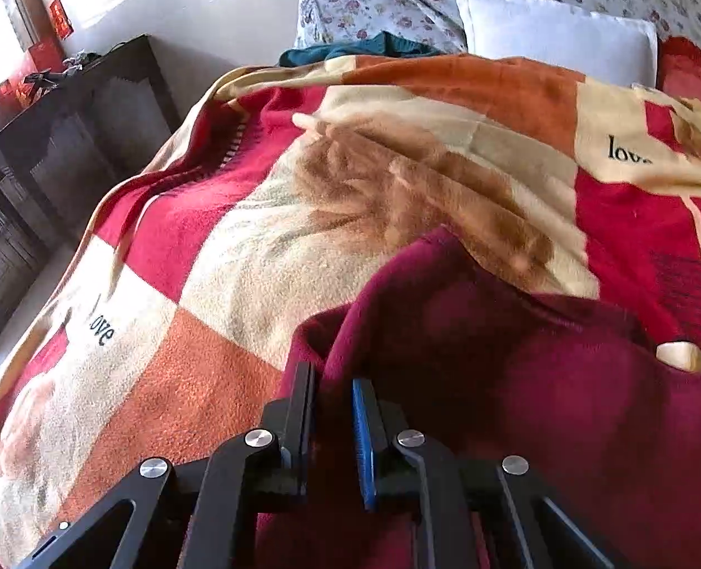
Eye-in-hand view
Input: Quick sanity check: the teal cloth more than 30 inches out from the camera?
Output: no
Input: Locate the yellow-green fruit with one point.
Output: This photo doesn't show any yellow-green fruit.
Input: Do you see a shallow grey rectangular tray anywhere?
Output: no
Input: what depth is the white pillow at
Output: 15.1 inches
